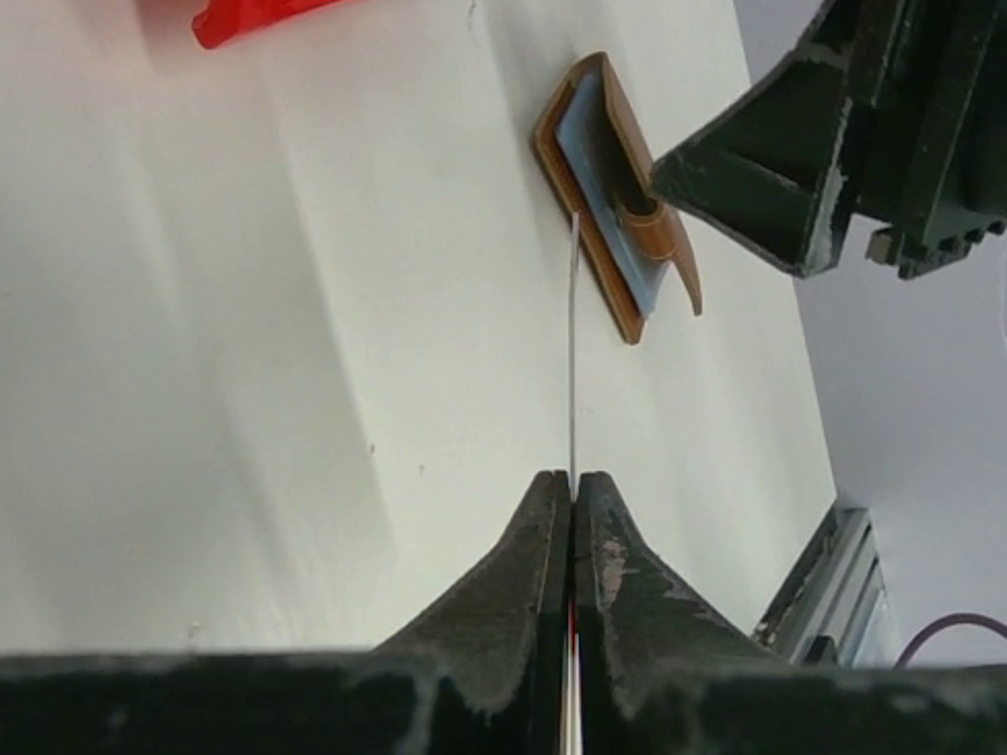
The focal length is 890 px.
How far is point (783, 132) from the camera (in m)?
0.265
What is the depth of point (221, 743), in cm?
3.1
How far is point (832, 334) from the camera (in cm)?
72.4
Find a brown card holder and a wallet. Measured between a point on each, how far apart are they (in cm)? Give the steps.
Brown card holder: at (666, 247), depth ~ 38.6 cm
Wallet: at (587, 140), depth ~ 36.9 cm
Difference across the image ~ 5.4 cm
Depth difference = 38.6 - 36.9 = 1.7 cm
Total distance = sqrt(difference across the image**2 + depth difference**2) = sqrt(5.4**2 + 1.7**2) = 5.7 cm
